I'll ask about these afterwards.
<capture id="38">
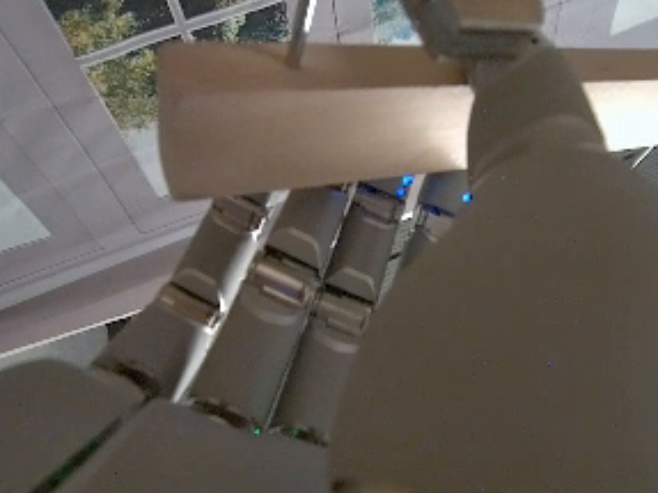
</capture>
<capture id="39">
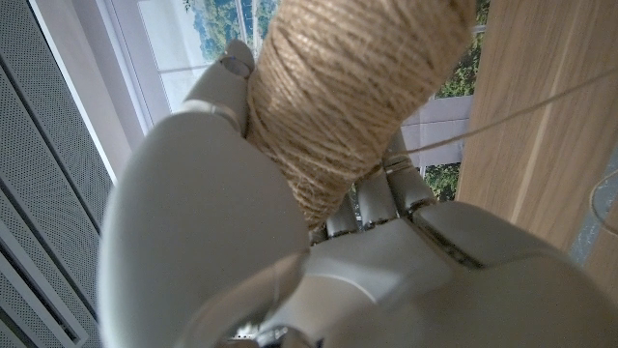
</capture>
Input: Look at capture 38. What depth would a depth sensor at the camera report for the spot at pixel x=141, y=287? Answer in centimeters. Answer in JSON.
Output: {"estimate_cm": 86.7}
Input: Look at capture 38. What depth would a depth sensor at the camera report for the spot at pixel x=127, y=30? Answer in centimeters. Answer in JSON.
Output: {"estimate_cm": 59.0}
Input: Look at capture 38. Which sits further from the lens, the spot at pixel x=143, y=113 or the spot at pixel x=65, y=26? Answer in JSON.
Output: {"estimate": "spot at pixel x=143, y=113"}
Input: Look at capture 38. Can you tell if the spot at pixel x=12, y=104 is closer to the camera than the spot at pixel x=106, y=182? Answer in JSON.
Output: {"estimate": true}
